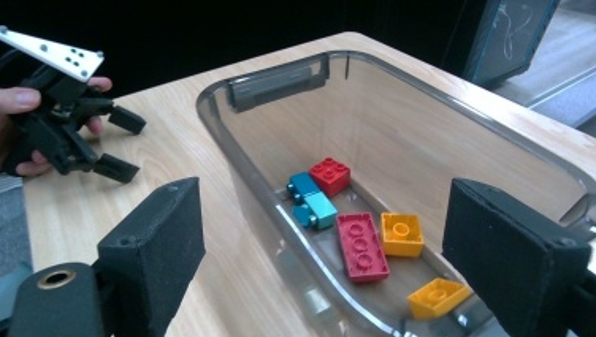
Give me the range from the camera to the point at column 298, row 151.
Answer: 0.350 m.
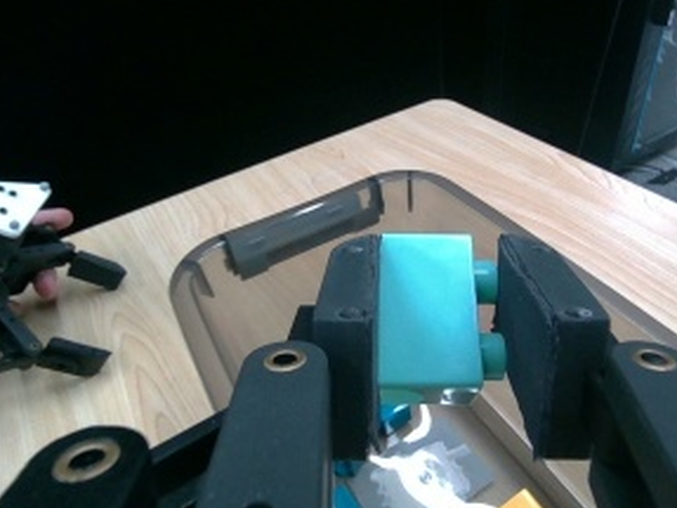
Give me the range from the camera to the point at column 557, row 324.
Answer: 0.070 m.
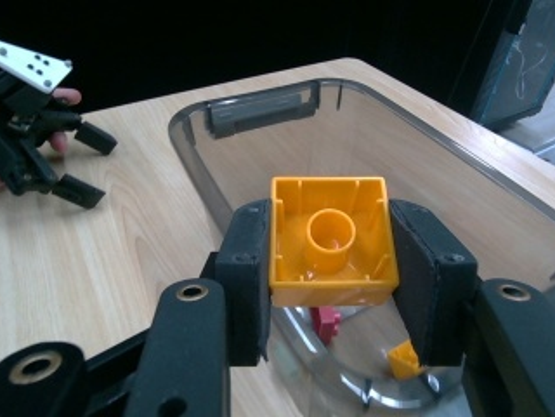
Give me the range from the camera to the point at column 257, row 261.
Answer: 0.075 m.
